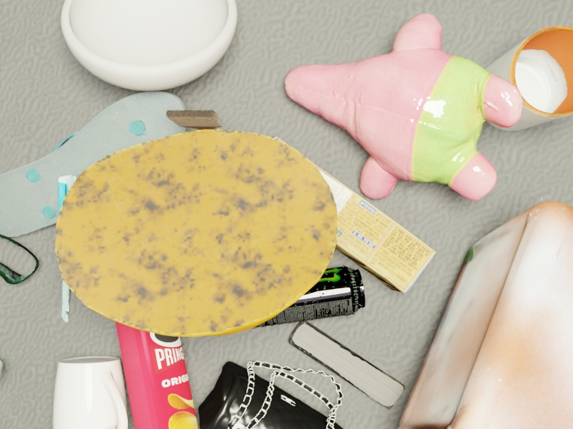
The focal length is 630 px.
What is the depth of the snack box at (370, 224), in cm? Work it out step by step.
Edge pixels: (318, 169), (435, 253)
Actual size ~ 15.2 cm
Size in pixels = sqrt((435 - 318)**2 + (253 - 169)**2) = 144 px
Distance from the camera = focal length * actual size / size in pixels = 630 * 15.2 / 144 = 66.5 cm
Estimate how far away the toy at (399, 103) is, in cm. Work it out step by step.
Edge pixels: (288, 97), (521, 97)
Actual size ~ 23.7 cm
Size in pixels = 521 - 288 = 233 px
Distance from the camera = focal length * actual size / size in pixels = 630 * 23.7 / 233 = 64.1 cm
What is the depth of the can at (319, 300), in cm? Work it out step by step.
Edge pixels: (264, 322), (360, 308)
Actual size ~ 10.4 cm
Size in pixels = sqrt((360 - 264)**2 + (322 - 308)**2) = 97 px
Distance from the camera = focal length * actual size / size in pixels = 630 * 10.4 / 97 = 67.5 cm
